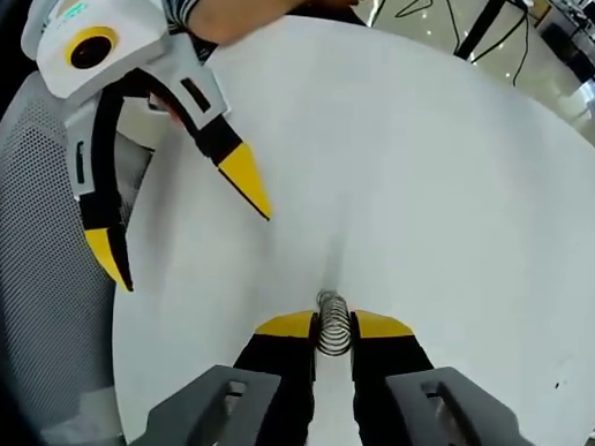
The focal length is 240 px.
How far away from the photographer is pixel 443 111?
22.4 cm

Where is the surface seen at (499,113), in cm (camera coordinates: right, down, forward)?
(27.6, -14.9, 22.5)

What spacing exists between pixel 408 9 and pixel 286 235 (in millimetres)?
771

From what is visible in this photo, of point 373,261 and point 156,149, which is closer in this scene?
point 373,261

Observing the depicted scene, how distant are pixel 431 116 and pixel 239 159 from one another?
0.710 ft

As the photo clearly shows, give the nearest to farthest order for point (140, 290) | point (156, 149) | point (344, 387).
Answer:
point (344, 387)
point (140, 290)
point (156, 149)

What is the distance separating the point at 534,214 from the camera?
192mm

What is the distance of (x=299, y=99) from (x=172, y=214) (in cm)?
16.9

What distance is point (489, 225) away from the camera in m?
0.193

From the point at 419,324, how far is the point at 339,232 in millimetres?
107

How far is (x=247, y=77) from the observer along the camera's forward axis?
0.789 feet

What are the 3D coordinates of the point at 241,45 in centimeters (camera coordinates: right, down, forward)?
(-8.2, -23.3, 25.7)

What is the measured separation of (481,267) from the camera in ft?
0.604

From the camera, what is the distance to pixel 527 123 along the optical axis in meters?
0.221

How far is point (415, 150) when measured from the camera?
0.698ft

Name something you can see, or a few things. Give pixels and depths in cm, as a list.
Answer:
- spring [334, 319]: 12.1 cm

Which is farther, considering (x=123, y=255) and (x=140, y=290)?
(x=140, y=290)

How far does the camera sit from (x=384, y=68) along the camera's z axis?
0.239 metres
